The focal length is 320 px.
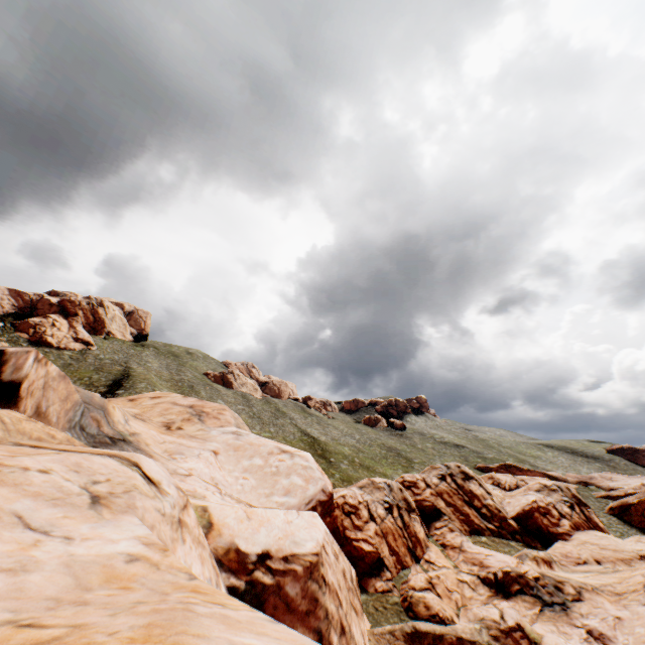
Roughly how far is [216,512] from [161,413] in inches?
558

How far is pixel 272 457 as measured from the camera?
1912 centimetres

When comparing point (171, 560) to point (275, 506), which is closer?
point (171, 560)

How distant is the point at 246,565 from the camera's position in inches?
368

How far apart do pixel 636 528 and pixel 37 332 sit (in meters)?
118

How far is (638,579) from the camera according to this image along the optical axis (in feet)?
95.2

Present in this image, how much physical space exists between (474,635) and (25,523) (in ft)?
110

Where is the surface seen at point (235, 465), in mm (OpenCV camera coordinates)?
(-4861, 7952, 17984)

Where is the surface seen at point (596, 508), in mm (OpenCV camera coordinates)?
(47566, 32324, 56062)

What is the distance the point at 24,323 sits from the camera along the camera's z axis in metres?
72.4

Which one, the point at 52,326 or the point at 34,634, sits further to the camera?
the point at 52,326

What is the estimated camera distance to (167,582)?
4250mm

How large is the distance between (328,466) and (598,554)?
37281mm

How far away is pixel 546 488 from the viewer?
164 feet

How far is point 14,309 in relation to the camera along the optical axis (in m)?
76.7

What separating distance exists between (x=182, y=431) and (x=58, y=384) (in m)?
9.46

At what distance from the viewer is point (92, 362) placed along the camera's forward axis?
72750mm

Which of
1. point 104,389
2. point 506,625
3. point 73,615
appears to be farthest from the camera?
point 104,389

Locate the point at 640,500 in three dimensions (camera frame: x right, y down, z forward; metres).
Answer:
(50.50, 28.25, 51.22)

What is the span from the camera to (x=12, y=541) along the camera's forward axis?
4.34 meters

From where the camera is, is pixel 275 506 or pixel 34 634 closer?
pixel 34 634

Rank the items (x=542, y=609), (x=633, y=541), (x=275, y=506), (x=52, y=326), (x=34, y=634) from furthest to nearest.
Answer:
(x=52, y=326) > (x=633, y=541) > (x=542, y=609) > (x=275, y=506) > (x=34, y=634)

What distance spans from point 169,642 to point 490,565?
4227cm
